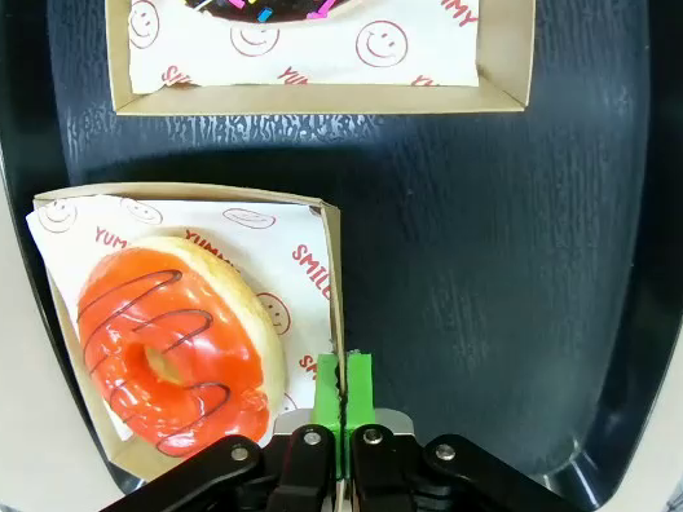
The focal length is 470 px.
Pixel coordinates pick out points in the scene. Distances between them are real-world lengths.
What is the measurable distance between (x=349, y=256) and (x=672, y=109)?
14.6 centimetres

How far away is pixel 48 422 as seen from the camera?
0.867ft

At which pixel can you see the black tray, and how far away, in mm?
[502,260], 186 mm

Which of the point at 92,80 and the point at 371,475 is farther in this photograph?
the point at 92,80

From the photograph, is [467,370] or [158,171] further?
[467,370]

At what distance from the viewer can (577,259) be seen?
0.600 feet

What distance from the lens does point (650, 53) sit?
5.72 inches

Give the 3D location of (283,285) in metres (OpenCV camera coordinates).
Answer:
(-0.019, 0.009, 0.152)

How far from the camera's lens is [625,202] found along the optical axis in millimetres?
171

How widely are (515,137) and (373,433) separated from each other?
122 millimetres

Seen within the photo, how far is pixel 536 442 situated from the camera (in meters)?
0.23

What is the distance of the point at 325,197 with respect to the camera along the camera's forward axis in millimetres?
181

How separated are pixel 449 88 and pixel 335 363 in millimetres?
95

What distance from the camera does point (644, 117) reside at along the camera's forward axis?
156mm

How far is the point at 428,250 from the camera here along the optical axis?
0.613ft

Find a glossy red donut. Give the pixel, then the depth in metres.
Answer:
(180, 343), 0.142 metres

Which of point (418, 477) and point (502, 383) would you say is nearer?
point (418, 477)

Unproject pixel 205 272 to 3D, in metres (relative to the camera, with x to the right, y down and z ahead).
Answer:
(-0.041, 0.005, 0.138)

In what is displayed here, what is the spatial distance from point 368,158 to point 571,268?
0.323 ft
